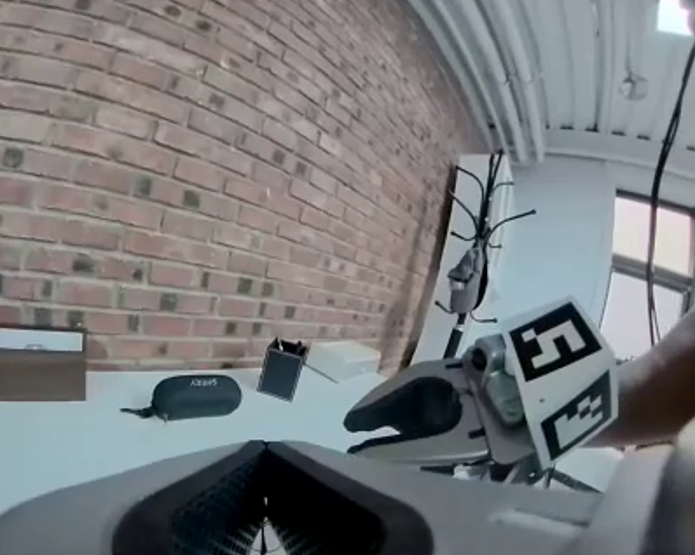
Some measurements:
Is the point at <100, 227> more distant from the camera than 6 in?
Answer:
yes
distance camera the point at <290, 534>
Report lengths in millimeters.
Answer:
69 mm
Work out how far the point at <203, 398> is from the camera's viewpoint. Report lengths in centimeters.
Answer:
36.1 cm
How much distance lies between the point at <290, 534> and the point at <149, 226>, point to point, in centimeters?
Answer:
55.9 cm
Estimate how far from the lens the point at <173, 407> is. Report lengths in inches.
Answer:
12.6 in
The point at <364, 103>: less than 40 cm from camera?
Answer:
no
